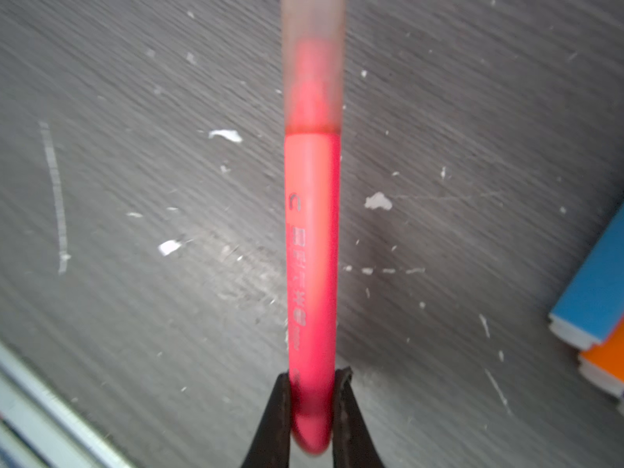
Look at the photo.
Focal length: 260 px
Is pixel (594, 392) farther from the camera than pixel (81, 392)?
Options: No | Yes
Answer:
No
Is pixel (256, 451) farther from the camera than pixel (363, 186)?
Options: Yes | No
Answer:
No
